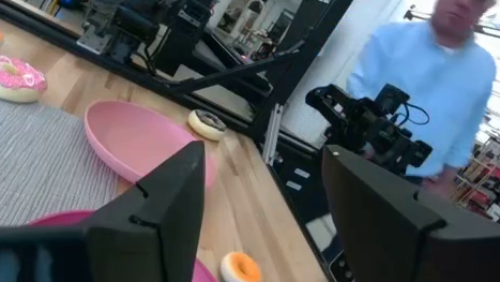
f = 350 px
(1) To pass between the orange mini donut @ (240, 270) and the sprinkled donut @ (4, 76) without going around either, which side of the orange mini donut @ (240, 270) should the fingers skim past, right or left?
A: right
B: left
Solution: B
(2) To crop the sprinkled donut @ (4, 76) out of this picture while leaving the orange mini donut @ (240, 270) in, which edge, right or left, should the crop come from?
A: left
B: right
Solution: A
